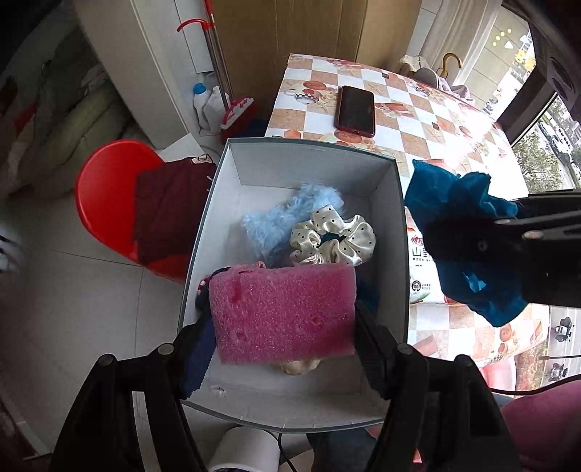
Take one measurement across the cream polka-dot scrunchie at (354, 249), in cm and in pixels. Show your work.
Actual size ~ 9.4 cm
Edges: (291, 235), (375, 236)
Size in pixels = sqrt((375 - 291)**2 + (236 - 235)**2) = 84 px
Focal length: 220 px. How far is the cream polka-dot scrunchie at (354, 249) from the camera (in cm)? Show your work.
Distance = focal length * actual size / size in pixels = 220 * 9.4 / 84 = 24.6 cm
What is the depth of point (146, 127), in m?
0.882
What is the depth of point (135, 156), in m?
0.503
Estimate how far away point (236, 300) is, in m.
0.100
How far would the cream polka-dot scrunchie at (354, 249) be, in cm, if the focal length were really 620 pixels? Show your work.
Distance = focal length * actual size / size in pixels = 620 * 9.4 / 84 = 69.4 cm
